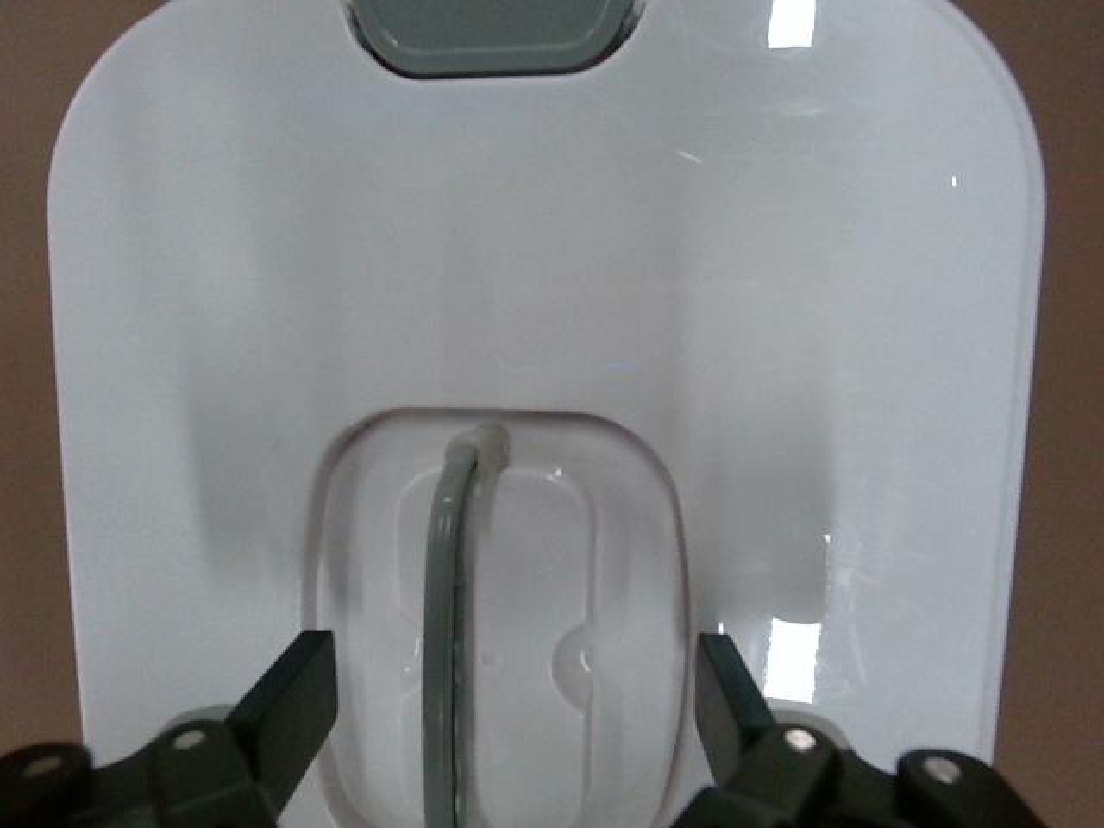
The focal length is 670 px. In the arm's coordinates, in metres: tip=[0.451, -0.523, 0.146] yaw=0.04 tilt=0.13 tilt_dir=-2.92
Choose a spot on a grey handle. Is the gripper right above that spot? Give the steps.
Grey handle: at (449, 587)
Spot straight below the gripper: (515, 674)
Gap right in the image ~ -0.014 m
Gap up in the image ~ 0.025 m
Image right, in the arm's axes = (cos(yaw), sin(yaw)) = (cos(0.04), sin(0.04)) = (0.999, 0.040)
Image up, in the arm's axes = (-sin(yaw), cos(yaw)) = (-0.040, 0.999)
Move = gap right * image right + gap up * image up = -0.014 * (0.999, 0.040) + 0.025 * (-0.040, 0.999) = (-0.015, 0.024) m
New position = tip + move = (0.451, -0.523) + (-0.015, 0.024) = (0.436, -0.499) m
Distance to move = sqrt((-0.015)**2 + 0.024**2) = 0.028 m
Lined up (within 0.02 m)? 0.028 >= 0.02, so no
